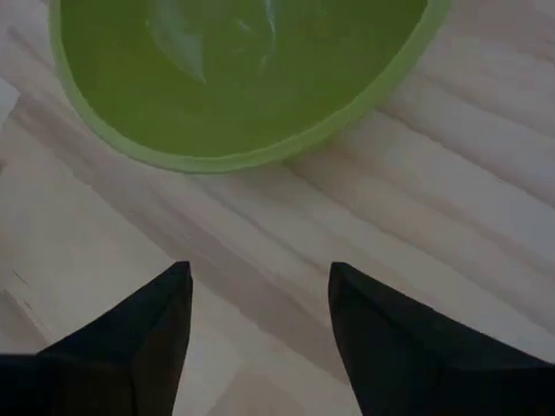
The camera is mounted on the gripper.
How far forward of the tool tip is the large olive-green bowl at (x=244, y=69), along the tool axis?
Estimated 15.1 centimeters.
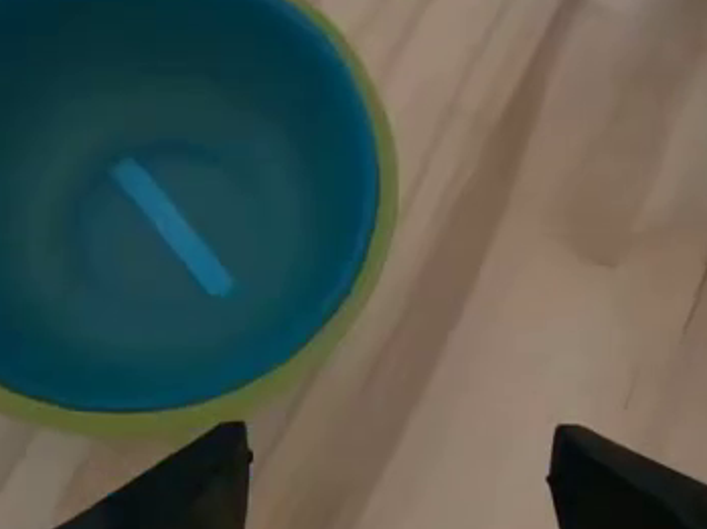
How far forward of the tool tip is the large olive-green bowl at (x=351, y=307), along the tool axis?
Estimated 13.2 centimeters.
